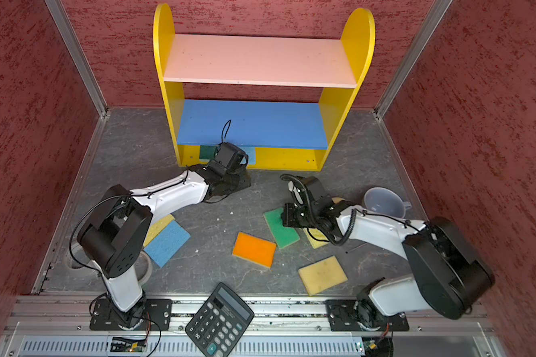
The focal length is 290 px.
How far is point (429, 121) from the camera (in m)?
0.986
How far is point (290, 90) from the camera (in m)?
1.198
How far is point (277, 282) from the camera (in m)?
0.808
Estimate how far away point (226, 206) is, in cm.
95.5
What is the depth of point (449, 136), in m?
0.889
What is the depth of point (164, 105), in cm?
81.3
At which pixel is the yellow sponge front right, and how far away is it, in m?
(318, 277), 0.805 m
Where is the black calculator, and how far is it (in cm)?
(216, 329), 71.4 cm
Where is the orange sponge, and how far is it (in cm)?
(253, 249), 85.6 cm
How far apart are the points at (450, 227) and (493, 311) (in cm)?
50.7
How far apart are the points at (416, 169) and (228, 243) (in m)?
0.730
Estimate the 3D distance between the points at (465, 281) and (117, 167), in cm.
98.4
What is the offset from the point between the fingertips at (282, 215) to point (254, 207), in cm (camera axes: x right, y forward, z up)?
-8.3, 3.4, 1.9
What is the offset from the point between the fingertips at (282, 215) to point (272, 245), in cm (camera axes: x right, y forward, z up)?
-3.9, -5.6, -7.4
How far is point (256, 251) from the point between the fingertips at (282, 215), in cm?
14.1
